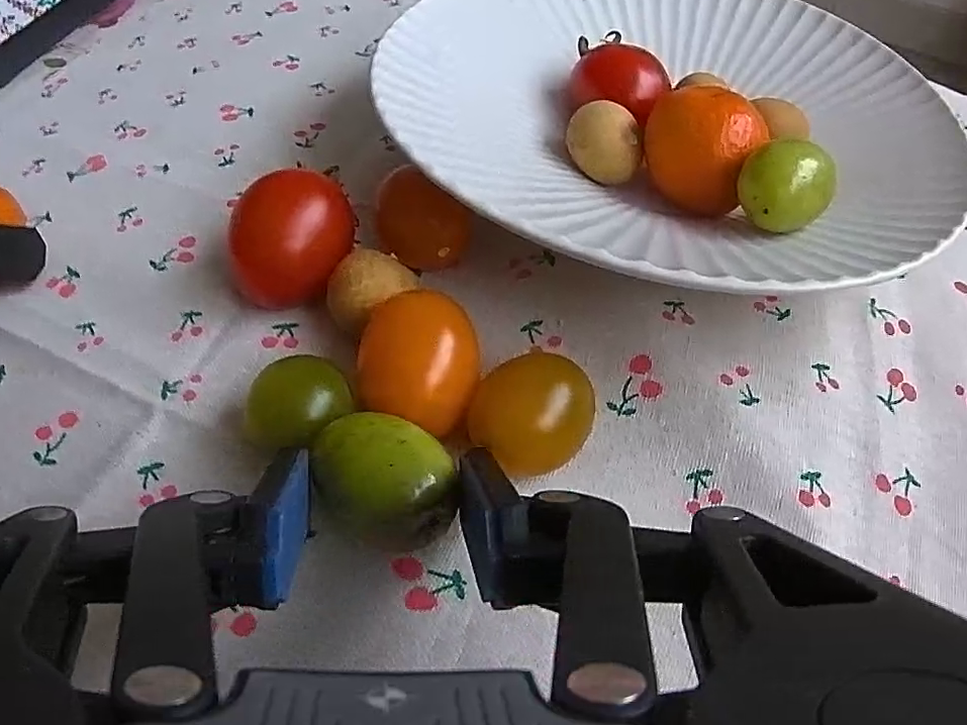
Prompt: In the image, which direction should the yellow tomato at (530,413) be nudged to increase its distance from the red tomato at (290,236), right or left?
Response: Right

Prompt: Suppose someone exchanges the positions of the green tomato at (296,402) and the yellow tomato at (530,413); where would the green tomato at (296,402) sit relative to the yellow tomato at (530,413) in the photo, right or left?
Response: Right

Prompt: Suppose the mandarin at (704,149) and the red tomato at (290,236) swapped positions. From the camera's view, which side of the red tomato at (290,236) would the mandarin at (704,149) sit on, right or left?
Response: Left

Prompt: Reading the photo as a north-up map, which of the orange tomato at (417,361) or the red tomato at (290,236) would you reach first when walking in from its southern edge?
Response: The orange tomato

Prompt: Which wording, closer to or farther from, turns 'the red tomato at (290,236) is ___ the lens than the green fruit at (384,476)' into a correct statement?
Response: Farther from

